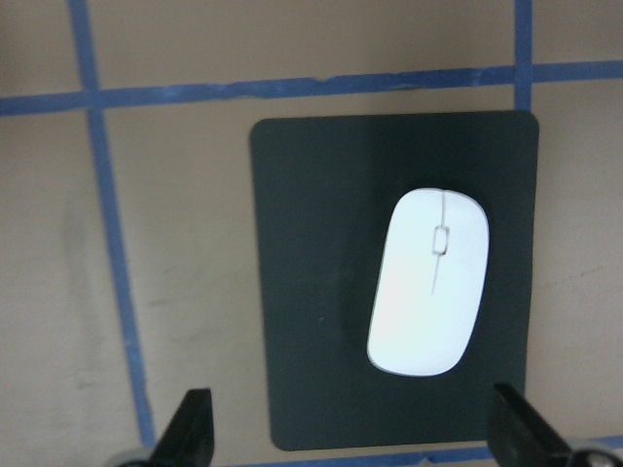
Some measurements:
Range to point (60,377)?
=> About 27.7 cm
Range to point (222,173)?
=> About 25.6 cm
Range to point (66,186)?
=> About 25.4 cm
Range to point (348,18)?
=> About 24.2 cm
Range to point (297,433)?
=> About 29.1 cm
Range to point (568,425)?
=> About 29.8 cm
